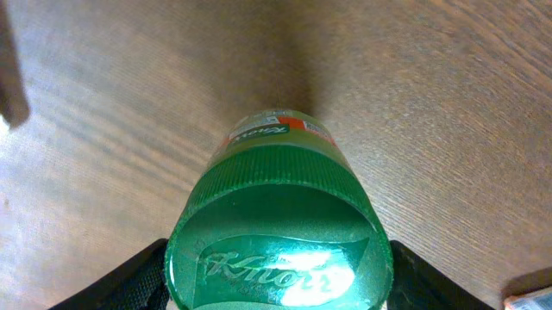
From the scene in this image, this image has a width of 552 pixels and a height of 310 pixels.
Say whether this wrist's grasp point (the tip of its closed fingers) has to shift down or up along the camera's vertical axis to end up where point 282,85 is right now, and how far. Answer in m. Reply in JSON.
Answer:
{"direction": "up", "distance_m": 0.077}

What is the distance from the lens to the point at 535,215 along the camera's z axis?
0.658ft

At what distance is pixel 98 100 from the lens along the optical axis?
0.18 m

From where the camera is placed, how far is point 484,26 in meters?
0.16

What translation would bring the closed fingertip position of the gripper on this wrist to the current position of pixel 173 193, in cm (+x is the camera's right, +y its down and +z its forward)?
(-7.1, -0.7, 10.6)

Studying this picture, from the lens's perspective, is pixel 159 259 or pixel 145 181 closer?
pixel 159 259

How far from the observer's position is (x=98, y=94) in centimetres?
17.5

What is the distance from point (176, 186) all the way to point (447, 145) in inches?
7.31

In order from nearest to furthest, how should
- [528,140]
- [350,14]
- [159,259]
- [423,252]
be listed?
[159,259], [350,14], [528,140], [423,252]

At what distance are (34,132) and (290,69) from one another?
175 millimetres

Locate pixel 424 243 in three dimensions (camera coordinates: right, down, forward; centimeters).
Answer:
(11.5, 6.8, 21.2)

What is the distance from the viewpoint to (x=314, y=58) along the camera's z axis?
0.16 meters

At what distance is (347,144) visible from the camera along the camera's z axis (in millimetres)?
184

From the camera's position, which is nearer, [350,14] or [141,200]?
[350,14]

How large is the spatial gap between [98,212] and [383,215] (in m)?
0.21

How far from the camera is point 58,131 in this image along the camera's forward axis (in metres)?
0.18

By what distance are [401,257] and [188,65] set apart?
0.15 m

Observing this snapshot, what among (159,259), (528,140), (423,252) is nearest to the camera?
(159,259)

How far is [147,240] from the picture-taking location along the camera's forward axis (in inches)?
8.56

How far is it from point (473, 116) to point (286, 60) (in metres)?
0.12

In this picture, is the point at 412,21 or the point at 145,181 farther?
the point at 145,181

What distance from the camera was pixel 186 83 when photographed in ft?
0.56

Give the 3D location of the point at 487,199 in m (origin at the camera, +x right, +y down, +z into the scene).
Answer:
(0.152, 0.032, 0.196)

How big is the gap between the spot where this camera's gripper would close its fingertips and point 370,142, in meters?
0.12

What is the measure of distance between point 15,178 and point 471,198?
1.071 ft

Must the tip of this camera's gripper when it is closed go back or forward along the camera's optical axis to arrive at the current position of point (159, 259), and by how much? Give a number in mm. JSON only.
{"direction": "back", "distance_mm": 17}

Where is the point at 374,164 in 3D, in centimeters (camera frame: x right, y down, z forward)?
(6.8, 0.7, 18.8)
